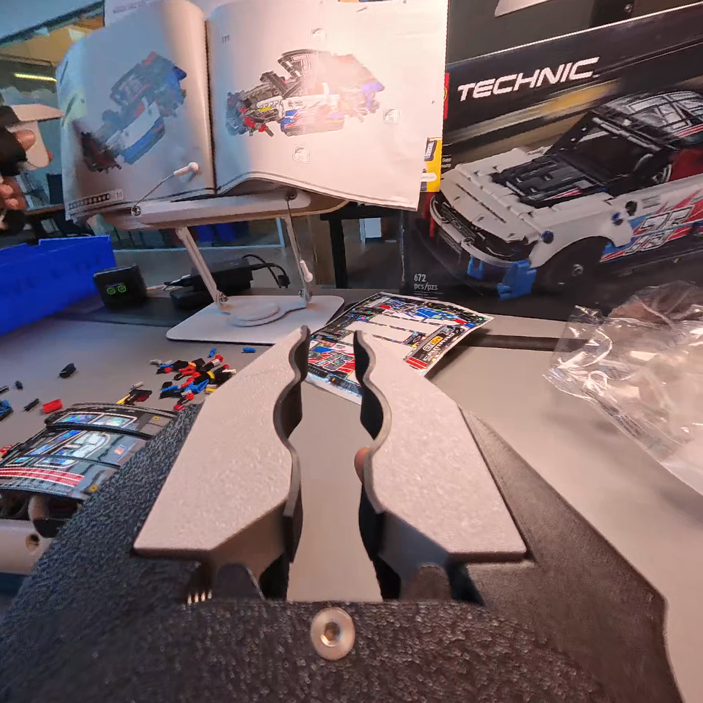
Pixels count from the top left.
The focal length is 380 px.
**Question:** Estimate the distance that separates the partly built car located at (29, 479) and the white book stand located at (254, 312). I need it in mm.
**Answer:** 372 millimetres

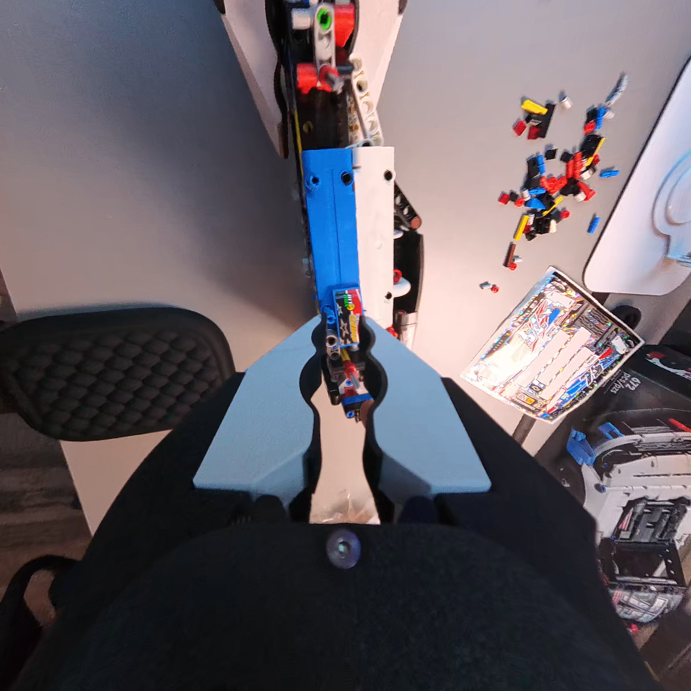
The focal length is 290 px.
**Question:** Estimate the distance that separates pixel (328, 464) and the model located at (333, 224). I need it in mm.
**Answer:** 338 millimetres

